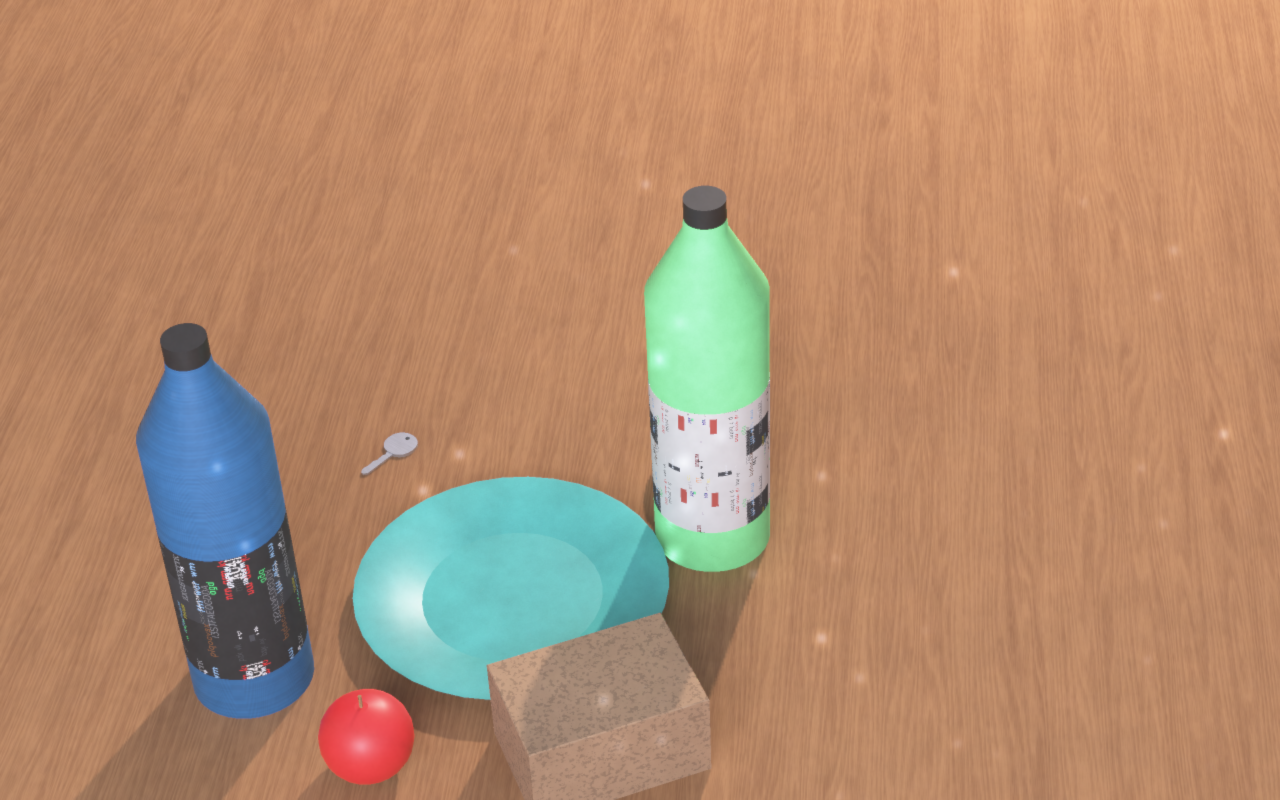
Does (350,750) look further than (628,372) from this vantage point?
No

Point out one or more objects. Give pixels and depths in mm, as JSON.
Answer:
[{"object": "key", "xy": [394, 449], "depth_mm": 1873}]

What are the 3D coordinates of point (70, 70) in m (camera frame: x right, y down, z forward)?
(-0.570, -0.330, 2.339)

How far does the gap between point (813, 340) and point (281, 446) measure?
0.450m

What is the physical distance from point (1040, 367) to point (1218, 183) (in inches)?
12.58

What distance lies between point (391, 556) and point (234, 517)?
239 millimetres

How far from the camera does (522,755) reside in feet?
5.097

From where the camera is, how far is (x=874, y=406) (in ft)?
6.220

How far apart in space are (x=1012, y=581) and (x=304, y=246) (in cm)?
73.2

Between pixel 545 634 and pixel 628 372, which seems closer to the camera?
pixel 545 634

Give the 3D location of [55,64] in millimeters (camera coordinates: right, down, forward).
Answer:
(-587, -337, 2349)

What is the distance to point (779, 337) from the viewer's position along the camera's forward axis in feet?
6.460

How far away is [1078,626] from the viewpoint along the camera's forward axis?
169.9 centimetres

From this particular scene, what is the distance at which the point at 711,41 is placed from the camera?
2335mm

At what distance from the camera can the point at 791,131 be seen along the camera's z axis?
220.6cm

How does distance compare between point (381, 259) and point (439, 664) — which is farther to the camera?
point (381, 259)

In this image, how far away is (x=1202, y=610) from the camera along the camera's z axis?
1706 mm

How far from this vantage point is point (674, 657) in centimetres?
159.3
